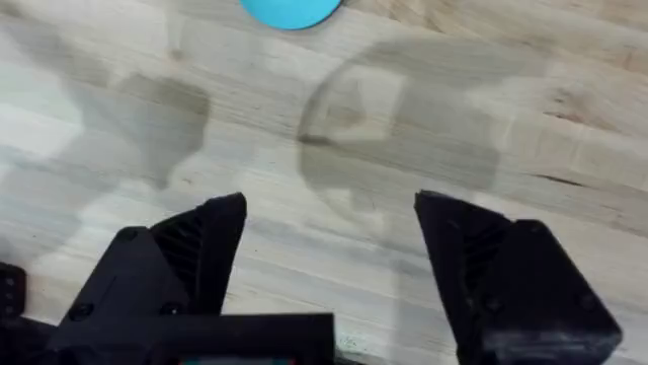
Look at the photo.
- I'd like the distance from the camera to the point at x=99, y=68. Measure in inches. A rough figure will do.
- about 15 in
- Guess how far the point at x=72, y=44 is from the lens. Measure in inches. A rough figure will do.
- about 15 in
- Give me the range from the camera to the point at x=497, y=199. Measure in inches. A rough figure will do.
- about 15 in
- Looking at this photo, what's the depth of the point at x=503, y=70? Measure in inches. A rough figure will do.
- about 14 in
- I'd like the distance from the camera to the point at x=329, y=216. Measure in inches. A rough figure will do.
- about 16 in
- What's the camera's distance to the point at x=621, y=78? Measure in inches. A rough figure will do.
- about 14 in
